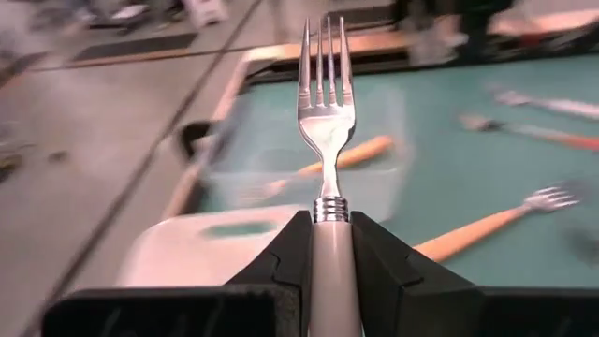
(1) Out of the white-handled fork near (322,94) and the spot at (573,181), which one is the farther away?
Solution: spot at (573,181)
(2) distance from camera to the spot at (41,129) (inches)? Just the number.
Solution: 90.5
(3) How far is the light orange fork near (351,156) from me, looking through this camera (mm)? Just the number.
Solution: 349
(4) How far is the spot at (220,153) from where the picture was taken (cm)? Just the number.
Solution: 39.9
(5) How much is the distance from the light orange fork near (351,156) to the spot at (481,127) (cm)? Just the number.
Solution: 16.8
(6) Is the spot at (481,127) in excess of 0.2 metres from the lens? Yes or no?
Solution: Yes
